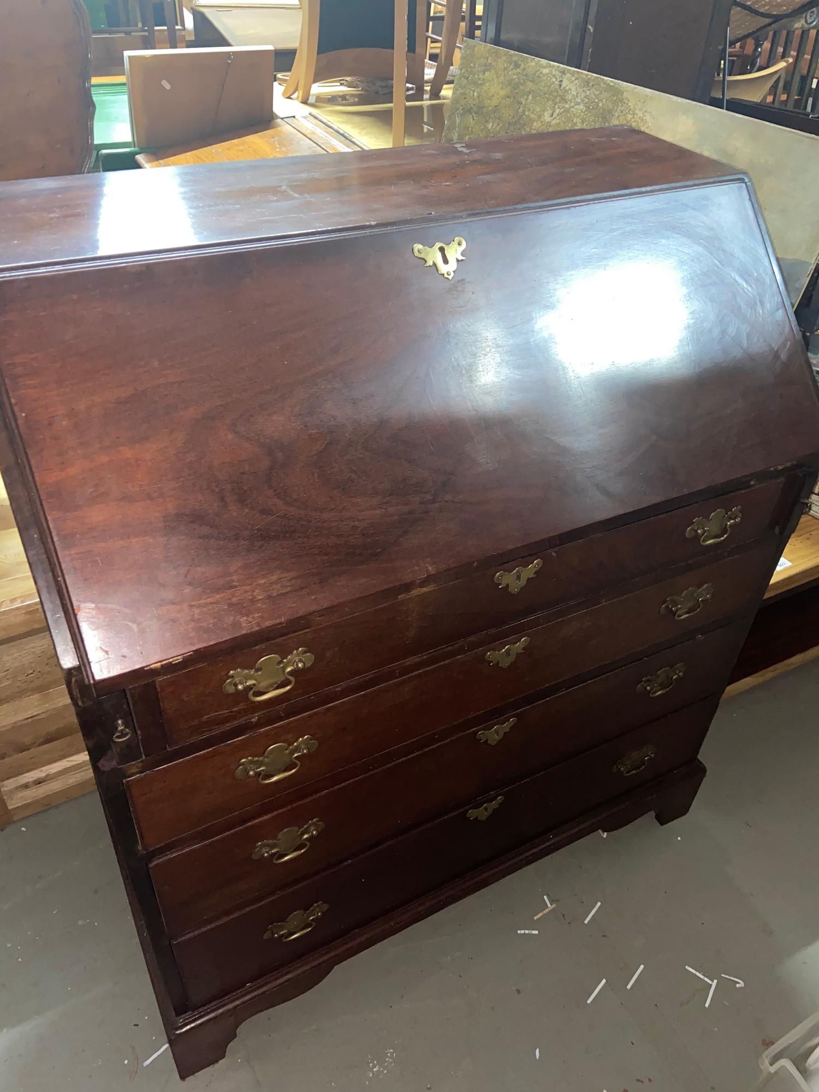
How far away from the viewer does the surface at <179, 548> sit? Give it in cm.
around 99.2 cm
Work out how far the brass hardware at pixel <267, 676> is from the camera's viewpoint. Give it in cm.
around 105.7 cm
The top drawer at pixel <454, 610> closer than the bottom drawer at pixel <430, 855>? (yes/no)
yes
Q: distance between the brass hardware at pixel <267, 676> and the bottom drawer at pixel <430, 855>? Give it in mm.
around 523 mm
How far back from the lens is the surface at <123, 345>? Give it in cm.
around 101.3 cm
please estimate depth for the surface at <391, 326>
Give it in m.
around 1.122 m
